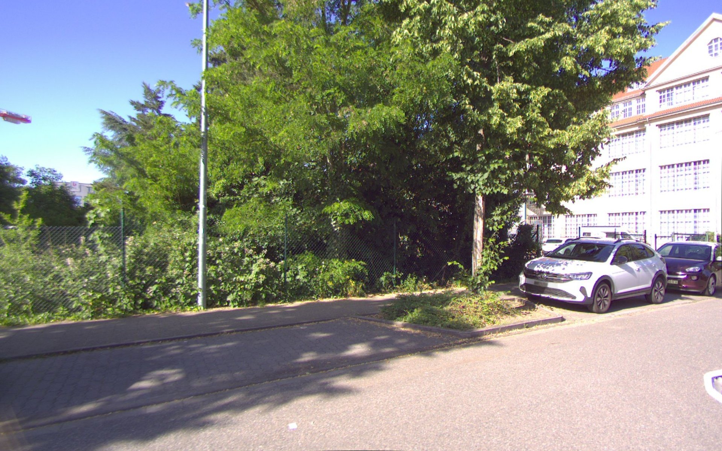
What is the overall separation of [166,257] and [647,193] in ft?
180

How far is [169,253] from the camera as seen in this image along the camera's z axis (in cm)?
769

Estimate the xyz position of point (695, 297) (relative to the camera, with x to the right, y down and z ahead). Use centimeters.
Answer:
(870, 174, 970)

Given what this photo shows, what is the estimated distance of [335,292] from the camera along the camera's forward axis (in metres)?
8.56

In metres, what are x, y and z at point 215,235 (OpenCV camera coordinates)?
(-4.05, 0.19, 10.13)

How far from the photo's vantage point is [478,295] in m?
7.01

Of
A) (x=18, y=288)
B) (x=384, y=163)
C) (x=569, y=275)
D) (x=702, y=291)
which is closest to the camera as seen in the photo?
(x=18, y=288)

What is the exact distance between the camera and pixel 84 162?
9.24m

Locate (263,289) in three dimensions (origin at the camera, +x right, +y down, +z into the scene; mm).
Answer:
(-2109, 1246, 7810)

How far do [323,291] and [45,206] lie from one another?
52.3 feet

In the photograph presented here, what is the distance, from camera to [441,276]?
10.6 m

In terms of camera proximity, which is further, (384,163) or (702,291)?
(702,291)

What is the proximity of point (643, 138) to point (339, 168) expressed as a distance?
2064 inches

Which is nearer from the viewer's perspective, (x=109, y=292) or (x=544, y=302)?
(x=109, y=292)

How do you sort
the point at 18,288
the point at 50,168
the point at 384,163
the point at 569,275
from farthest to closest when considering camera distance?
the point at 50,168 > the point at 384,163 > the point at 569,275 > the point at 18,288

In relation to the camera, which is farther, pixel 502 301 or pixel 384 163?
pixel 384 163

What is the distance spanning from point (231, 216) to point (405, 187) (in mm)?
5515

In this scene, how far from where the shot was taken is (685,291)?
34.2 feet

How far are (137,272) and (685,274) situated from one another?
1375 cm

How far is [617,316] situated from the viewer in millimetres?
7341

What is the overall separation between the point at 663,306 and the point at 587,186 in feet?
11.4

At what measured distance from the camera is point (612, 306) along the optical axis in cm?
824

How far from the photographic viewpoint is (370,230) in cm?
1009
